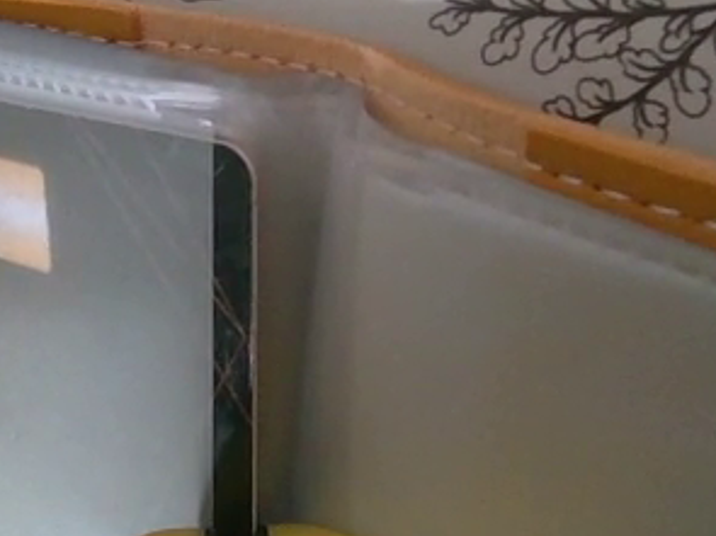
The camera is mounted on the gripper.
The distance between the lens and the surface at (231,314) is 8.2 cm.
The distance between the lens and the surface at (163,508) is 9.5 cm.
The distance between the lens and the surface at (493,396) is 7.4 cm.
